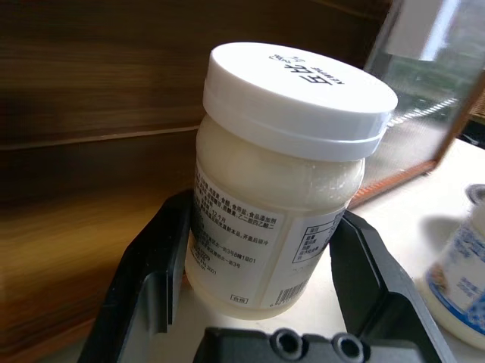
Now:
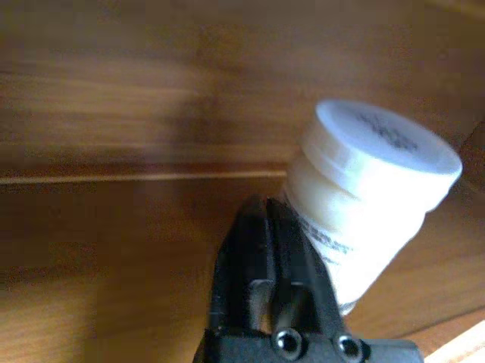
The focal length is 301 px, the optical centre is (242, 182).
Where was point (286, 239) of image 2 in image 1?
on the gripper
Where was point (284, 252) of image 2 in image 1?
on the gripper
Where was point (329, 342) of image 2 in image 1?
on the gripper
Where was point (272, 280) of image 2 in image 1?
on the gripper
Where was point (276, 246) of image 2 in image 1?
on the gripper
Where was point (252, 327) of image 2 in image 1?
on the gripper
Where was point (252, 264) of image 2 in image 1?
on the gripper
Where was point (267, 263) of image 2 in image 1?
on the gripper
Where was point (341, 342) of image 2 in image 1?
on the gripper
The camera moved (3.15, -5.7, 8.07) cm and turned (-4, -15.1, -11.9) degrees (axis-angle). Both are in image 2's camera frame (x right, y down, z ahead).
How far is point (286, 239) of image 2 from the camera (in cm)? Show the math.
Same point in image 1: it moves with the camera, so can't triangulate
Depth: about 7.8 cm
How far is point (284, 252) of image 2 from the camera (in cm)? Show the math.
Same point in image 1: it moves with the camera, so can't triangulate
Depth: about 7.3 cm
